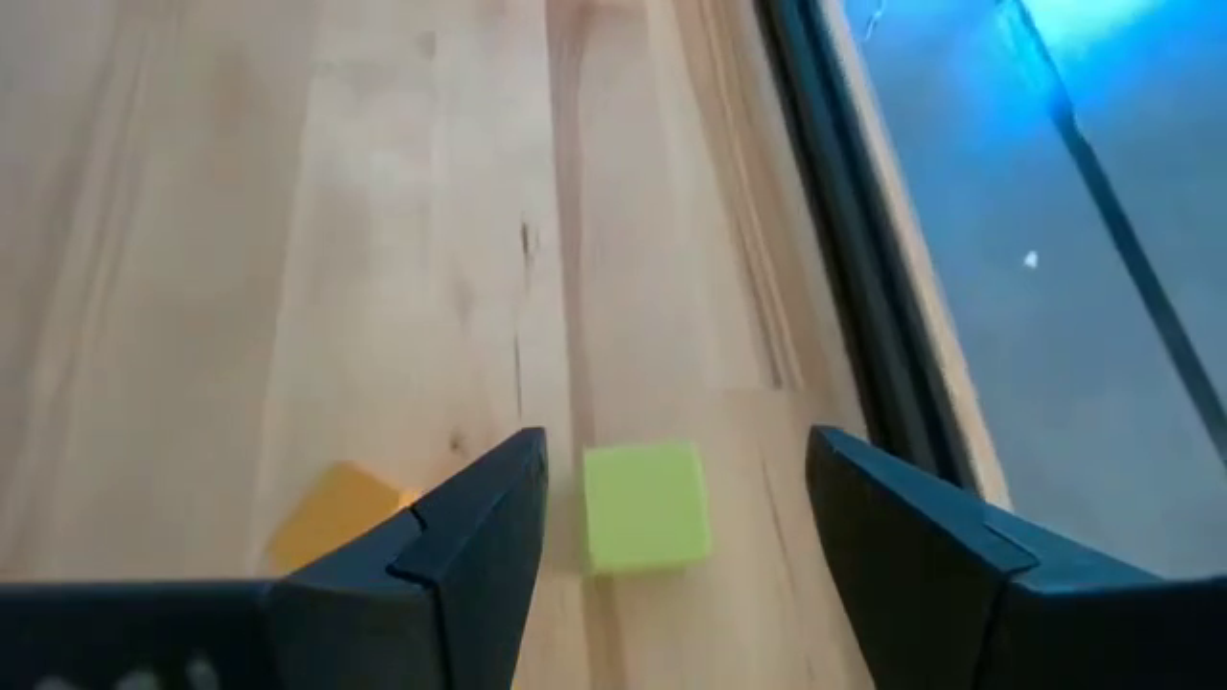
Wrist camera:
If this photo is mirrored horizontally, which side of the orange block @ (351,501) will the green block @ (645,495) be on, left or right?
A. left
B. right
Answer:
A.
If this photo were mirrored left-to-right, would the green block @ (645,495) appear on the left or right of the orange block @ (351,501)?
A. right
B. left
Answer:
B.
